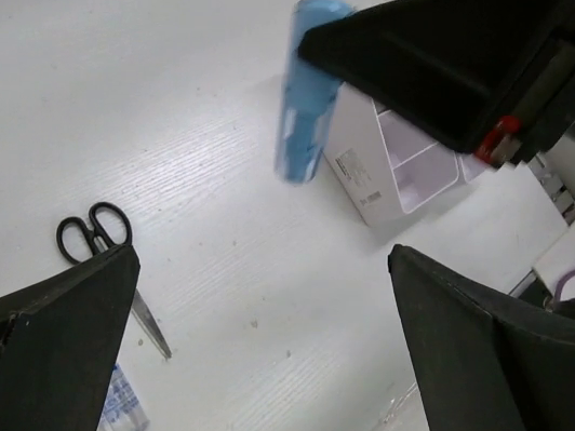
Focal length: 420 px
farther of pixel <49, 380> and pixel <85, 8> ... pixel <85, 8>
farther of pixel <418, 256> and pixel <257, 348> ... pixel <257, 348>
farther of pixel <30, 314> and pixel <361, 411> ... pixel <361, 411>
spatial distance pixel <516, 272> to pixel <85, 8> ... 60.9 cm
range pixel <257, 348> to pixel <418, 256> ... 32.2 cm
3D distance between pixel <361, 411> and pixel <49, 380> ... 40.7 cm
distance from camera to pixel <516, 272> ... 56.0 cm
